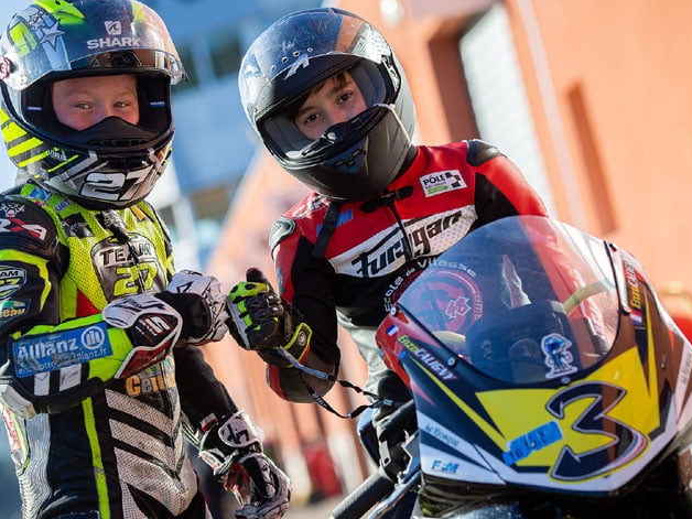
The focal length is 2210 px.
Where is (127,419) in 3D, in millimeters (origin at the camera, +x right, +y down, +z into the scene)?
(-629, 459, 6350)

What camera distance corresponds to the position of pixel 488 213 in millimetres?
7424

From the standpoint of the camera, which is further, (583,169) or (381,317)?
(583,169)

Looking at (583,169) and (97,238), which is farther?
(583,169)

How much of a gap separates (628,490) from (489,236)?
1.23 metres

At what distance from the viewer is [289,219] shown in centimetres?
765

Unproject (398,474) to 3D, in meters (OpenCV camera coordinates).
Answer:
(0.14, 0.58, 6.00)

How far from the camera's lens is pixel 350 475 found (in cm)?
4300

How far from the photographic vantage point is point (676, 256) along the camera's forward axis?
18.4 metres

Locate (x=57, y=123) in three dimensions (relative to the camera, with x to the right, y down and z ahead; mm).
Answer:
(-865, -407, 6631)

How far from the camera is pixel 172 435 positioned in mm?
6650

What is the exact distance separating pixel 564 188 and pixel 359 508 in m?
16.7

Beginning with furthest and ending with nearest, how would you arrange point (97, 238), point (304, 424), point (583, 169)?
point (304, 424)
point (583, 169)
point (97, 238)

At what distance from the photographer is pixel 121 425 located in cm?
630

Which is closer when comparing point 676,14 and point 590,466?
point 590,466

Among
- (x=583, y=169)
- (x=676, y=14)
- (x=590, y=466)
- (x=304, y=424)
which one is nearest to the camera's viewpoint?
(x=590, y=466)

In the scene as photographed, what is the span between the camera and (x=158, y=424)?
6.54 metres

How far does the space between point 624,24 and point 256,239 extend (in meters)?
30.2

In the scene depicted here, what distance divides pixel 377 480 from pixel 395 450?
23cm

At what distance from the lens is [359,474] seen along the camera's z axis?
138ft

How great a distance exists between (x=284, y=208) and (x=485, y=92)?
14.5 meters

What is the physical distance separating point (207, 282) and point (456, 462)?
5.81 feet

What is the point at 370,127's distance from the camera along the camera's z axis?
746 cm
